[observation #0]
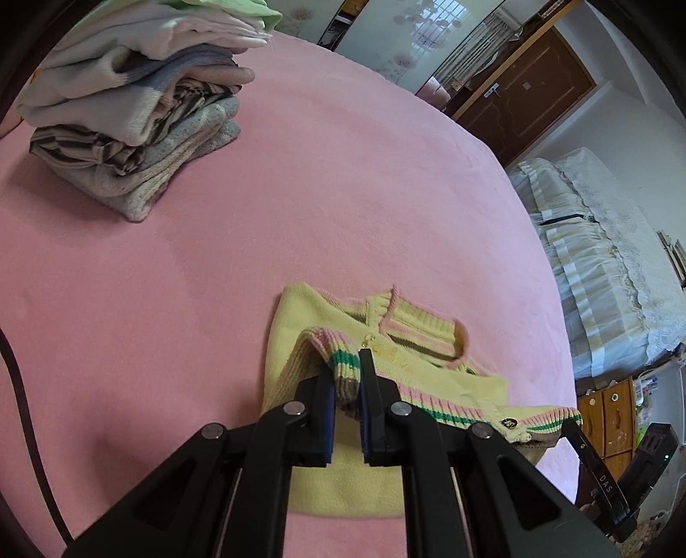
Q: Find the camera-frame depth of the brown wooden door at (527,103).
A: 64.0 inches
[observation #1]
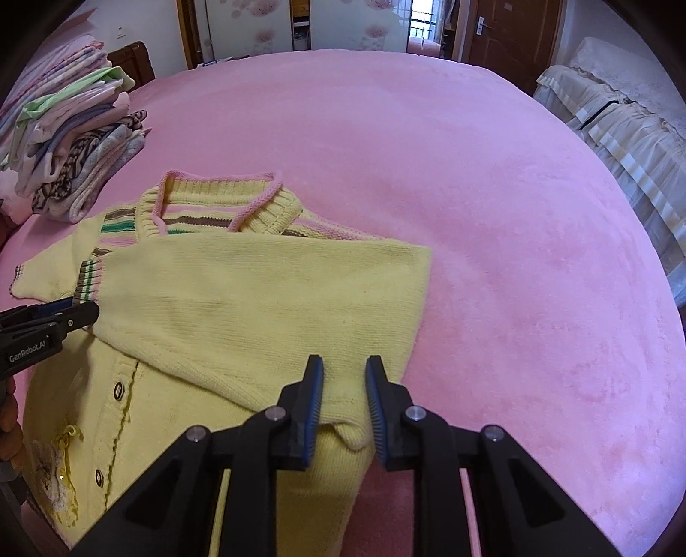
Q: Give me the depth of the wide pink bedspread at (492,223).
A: 7.4 inches
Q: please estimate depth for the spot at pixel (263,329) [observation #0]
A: 8.4 inches
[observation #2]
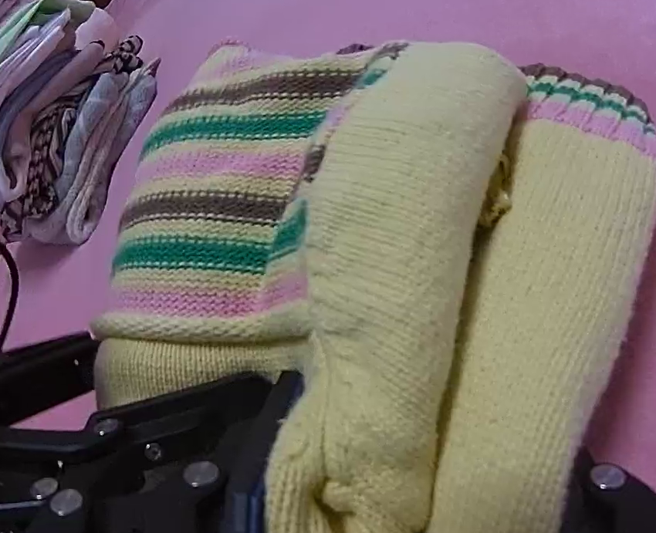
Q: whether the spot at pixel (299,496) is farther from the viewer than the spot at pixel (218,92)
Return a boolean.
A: False
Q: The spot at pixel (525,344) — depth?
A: 3.2 inches
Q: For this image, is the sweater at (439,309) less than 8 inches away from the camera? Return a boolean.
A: True
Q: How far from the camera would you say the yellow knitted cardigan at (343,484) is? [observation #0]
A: 6.9 inches
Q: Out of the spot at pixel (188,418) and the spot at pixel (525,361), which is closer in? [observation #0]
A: The spot at pixel (188,418)
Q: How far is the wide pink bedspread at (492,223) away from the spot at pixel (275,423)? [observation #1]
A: 8.3 inches
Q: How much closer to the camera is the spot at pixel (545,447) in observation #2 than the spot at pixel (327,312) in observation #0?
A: 5.9 inches
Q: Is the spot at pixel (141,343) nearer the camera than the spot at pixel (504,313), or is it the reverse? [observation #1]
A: The spot at pixel (141,343)
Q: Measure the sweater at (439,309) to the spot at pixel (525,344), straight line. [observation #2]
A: 0.7 inches
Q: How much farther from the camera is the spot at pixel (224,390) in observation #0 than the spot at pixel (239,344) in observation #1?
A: 1.9 inches
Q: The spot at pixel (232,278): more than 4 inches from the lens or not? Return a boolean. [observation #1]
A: True
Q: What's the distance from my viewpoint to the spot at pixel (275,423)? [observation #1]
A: 2.9 inches
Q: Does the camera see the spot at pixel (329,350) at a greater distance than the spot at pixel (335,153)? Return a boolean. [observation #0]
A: False
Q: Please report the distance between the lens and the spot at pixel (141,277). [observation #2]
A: 5.4 inches
